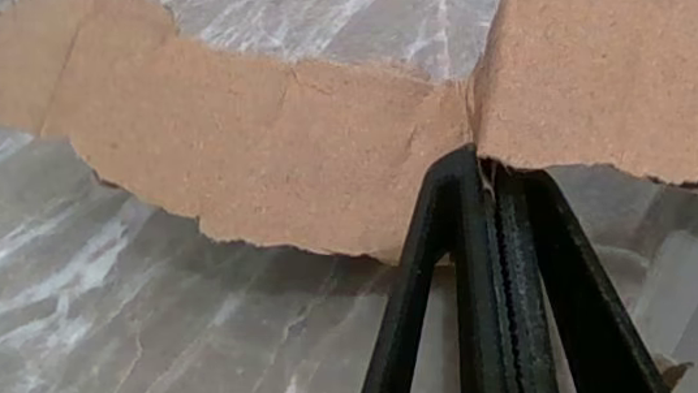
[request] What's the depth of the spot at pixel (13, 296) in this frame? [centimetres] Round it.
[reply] The spot at pixel (13, 296) lies at roughly 16 cm from the camera.
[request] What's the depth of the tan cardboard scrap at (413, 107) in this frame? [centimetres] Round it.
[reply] The tan cardboard scrap at (413, 107) lies at roughly 13 cm from the camera.
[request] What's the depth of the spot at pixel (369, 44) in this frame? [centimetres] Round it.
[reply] The spot at pixel (369, 44) lies at roughly 18 cm from the camera.
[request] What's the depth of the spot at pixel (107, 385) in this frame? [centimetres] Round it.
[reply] The spot at pixel (107, 385) lies at roughly 14 cm from the camera.
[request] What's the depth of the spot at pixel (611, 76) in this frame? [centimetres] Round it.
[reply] The spot at pixel (611, 76) lies at roughly 10 cm from the camera.
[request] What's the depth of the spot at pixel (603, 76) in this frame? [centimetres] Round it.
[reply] The spot at pixel (603, 76) lies at roughly 10 cm from the camera.
